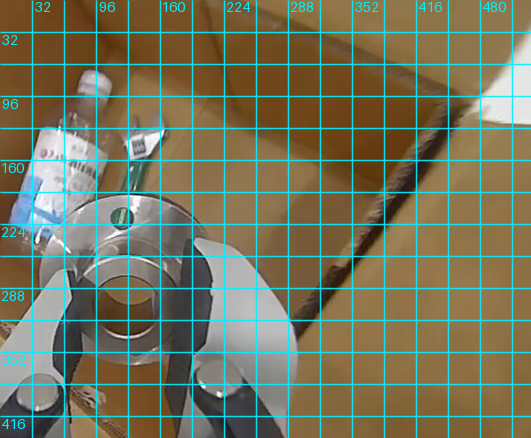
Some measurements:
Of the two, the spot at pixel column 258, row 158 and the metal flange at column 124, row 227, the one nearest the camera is the metal flange at column 124, row 227.
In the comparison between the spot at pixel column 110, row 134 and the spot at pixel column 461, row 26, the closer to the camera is the spot at pixel column 461, row 26.
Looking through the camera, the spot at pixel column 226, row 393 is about 8.1 centimetres away.
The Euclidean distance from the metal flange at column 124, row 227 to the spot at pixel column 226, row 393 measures 6.7 centimetres.
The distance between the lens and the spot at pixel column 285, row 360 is 9.8 centimetres.
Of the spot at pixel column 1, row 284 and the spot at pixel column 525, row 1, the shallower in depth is the spot at pixel column 525, row 1.
